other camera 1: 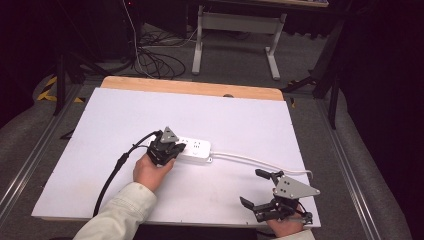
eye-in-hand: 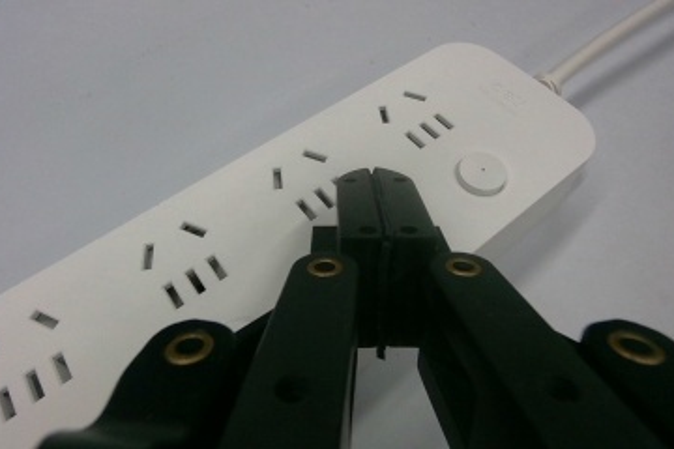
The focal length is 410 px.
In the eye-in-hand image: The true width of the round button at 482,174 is 0.6 inches.
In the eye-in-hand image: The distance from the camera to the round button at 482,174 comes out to 4.7 inches.
